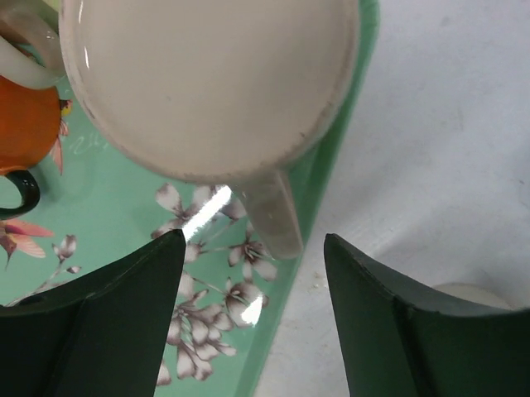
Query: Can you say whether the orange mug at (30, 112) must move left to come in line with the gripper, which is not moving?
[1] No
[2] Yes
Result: [1] No
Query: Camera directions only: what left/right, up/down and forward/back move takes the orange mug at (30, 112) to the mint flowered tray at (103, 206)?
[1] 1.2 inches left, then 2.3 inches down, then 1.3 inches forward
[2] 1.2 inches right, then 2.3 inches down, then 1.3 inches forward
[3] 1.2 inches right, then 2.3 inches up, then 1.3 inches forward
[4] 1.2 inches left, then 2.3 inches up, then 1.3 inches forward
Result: [2] 1.2 inches right, then 2.3 inches down, then 1.3 inches forward
